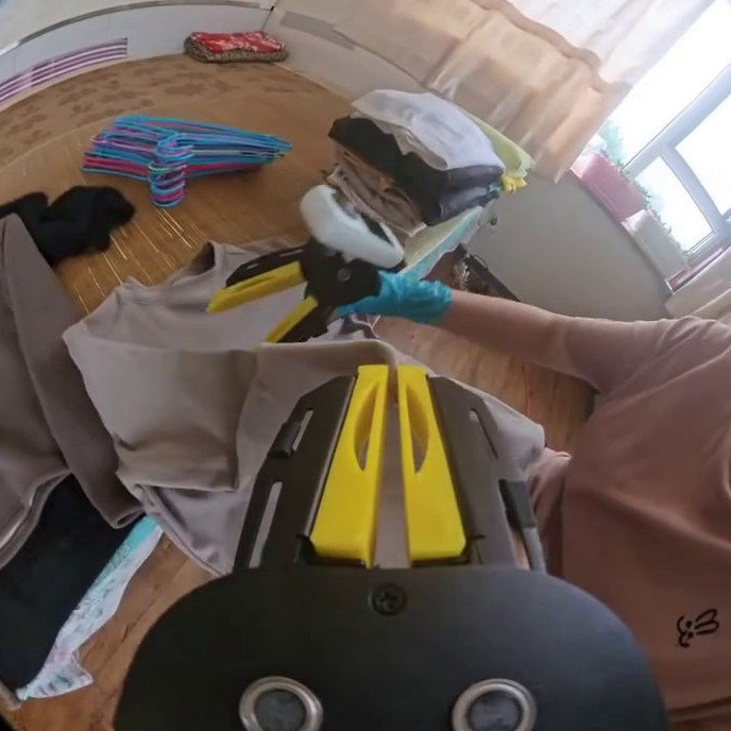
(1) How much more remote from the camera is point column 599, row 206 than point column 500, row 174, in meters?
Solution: roughly 0.50 meters
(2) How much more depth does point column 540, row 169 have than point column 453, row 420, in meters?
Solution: roughly 1.06 meters
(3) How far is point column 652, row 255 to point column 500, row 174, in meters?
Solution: roughly 1.29 meters
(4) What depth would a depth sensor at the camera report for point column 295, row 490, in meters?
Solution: roughly 0.07 meters
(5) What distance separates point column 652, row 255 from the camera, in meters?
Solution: roughly 1.08 meters
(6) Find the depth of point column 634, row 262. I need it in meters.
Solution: roughly 1.18 meters
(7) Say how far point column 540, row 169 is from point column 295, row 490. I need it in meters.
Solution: roughly 1.73 meters
